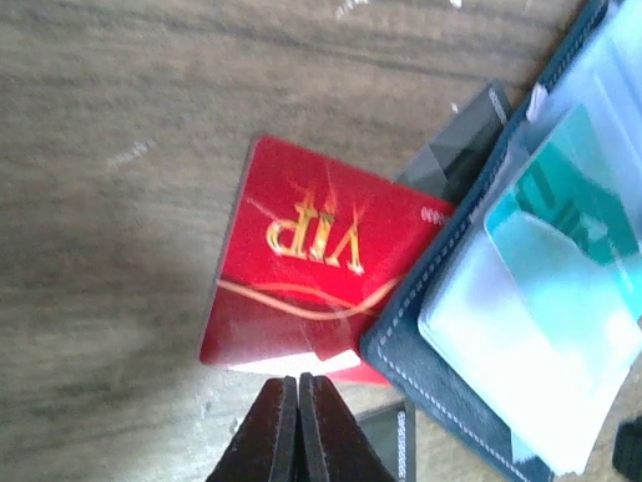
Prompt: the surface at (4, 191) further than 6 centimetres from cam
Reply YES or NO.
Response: YES

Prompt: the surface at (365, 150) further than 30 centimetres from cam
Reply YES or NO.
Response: NO

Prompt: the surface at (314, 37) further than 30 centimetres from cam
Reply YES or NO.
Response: NO

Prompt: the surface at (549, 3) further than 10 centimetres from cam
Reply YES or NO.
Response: YES

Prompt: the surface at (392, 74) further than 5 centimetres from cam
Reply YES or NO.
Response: YES

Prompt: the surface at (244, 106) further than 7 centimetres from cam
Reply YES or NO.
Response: YES

